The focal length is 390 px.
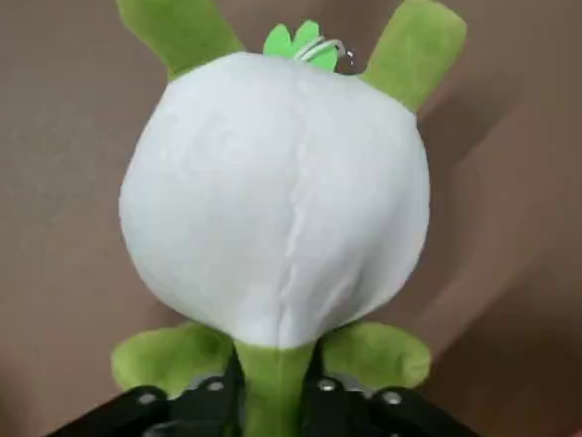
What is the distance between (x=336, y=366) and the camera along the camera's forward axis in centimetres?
13.6

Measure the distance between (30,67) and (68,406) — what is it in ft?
0.64

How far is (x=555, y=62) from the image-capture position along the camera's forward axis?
0.22 m

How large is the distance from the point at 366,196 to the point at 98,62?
18.7 cm

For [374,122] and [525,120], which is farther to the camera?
[525,120]

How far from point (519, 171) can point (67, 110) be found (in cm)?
26.6

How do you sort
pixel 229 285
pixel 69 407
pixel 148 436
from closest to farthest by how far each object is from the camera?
pixel 148 436 → pixel 229 285 → pixel 69 407

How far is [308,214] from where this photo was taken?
0.415 ft

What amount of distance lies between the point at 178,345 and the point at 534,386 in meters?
0.20

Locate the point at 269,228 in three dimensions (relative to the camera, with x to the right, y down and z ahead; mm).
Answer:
(-7, 3, 126)

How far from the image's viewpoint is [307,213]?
12.6 centimetres

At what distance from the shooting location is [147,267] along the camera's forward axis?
14.4cm

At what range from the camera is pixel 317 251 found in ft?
0.41

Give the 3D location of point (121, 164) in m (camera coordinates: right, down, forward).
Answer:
(-0.097, -0.031, 0.223)

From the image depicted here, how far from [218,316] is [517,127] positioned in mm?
201

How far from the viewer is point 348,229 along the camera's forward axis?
0.13 meters

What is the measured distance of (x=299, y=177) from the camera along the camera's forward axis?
0.419ft

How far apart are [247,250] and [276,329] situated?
2.8 cm

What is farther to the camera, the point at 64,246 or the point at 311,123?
the point at 64,246

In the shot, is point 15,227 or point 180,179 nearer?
point 180,179

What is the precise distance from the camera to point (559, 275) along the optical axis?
0.709ft

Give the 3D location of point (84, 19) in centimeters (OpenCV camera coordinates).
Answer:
(-12.2, -11.7, 22.8)

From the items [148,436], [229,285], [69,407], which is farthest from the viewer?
[69,407]
